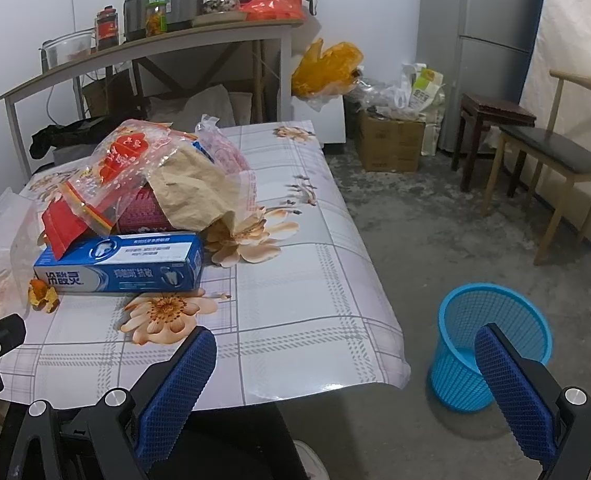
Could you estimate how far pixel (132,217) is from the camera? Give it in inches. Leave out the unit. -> 11.6
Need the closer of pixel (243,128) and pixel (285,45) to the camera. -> pixel (243,128)
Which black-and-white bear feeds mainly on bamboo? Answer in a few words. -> The giant panda
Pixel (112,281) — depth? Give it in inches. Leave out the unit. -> 10.6
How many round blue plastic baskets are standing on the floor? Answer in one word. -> One
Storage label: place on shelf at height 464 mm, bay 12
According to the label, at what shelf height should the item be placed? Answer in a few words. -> 464 mm
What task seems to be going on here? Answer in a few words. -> Clearing items off a table
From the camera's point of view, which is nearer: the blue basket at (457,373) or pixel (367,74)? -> blue basket at (457,373)
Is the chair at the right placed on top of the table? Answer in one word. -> No
